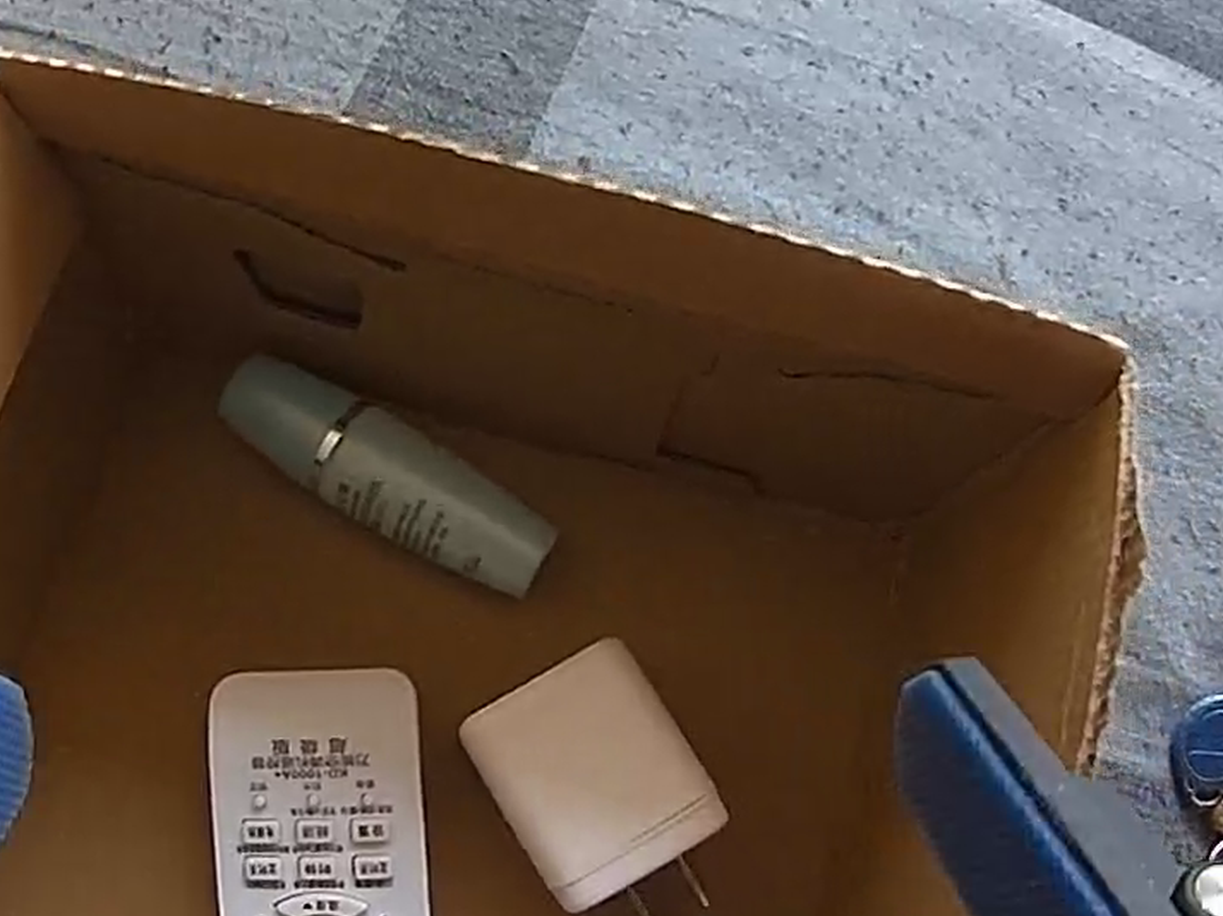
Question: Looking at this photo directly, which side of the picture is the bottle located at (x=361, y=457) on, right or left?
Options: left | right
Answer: left

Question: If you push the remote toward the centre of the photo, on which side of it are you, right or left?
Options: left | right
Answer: left

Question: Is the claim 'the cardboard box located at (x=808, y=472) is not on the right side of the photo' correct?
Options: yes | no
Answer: no

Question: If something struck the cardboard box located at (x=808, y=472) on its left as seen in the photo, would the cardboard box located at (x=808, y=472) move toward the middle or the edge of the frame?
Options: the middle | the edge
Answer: the edge

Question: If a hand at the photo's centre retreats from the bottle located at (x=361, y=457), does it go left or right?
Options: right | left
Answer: right

